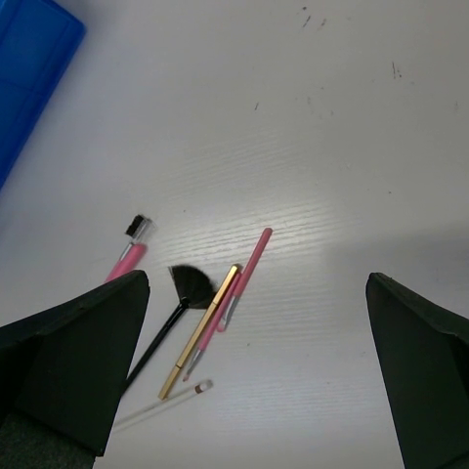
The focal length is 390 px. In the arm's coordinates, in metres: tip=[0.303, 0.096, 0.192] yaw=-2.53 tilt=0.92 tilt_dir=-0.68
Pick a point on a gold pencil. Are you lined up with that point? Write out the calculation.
Gold pencil: at (233, 273)
Going straight down, the gripper lands at: (337, 255)
Error right in the picture ≈ -0.091 m
Error up in the picture ≈ -0.017 m
Picture right, in the arm's axes = (cos(yaw), sin(yaw)) = (cos(-2.53), sin(-2.53)) = (-0.819, -0.574)
Picture up, in the arm's axes = (-sin(yaw), cos(yaw)) = (0.574, -0.819)
Move = error right × picture right + error up × picture up = -0.091 × (-0.819, -0.574) + (-0.017) × (0.574, -0.819) = (0.065, 0.066) m
Target = tip + move = (0.303, 0.096) + (0.065, 0.066) = (0.368, 0.162) m
Distance to move = √(0.065² + 0.066²) = 0.093 m
Lined up (within 0.02 m)? 0.093 ≥ 0.02, so no
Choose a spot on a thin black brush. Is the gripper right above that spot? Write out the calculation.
Thin black brush: at (193, 285)
Going straight down, the gripper lands at: (337, 255)
Error right in the picture ≈ -0.130 m
Error up in the picture ≈ -0.031 m
Picture right, in the arm's axes = (cos(yaw), sin(yaw)) = (cos(-2.53), sin(-2.53)) = (-0.819, -0.574)
Picture up, in the arm's axes = (-sin(yaw), cos(yaw)) = (0.574, -0.819)
Move = error right × picture right + error up × picture up = -0.130 × (-0.819, -0.574) + (-0.031) × (0.574, -0.819) = (0.089, 0.100) m
Target = tip + move = (0.303, 0.096) + (0.089, 0.100) = (0.392, 0.196) m
Distance to move = √(0.089² + 0.100²) = 0.134 m
Lined up (within 0.02 m)? 0.134 ≥ 0.02, so no
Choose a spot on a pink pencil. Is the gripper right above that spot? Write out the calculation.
Pink pencil: at (210, 329)
Going straight down, the gripper lands at: (337, 255)
Error right in the picture ≈ -0.114 m
Error up in the picture ≈ -0.070 m
Picture right, in the arm's axes = (cos(yaw), sin(yaw)) = (cos(-2.53), sin(-2.53)) = (-0.819, -0.574)
Picture up, in the arm's axes = (-sin(yaw), cos(yaw)) = (0.574, -0.819)
Move = error right × picture right + error up × picture up = -0.114 × (-0.819, -0.574) + (-0.070) × (0.574, -0.819) = (0.053, 0.123) m
Target = tip + move = (0.303, 0.096) + (0.053, 0.123) = (0.356, 0.219) m
Distance to move = √(0.053² + 0.123²) = 0.134 m
Lined up (within 0.02 m)? 0.134 ≥ 0.02, so no
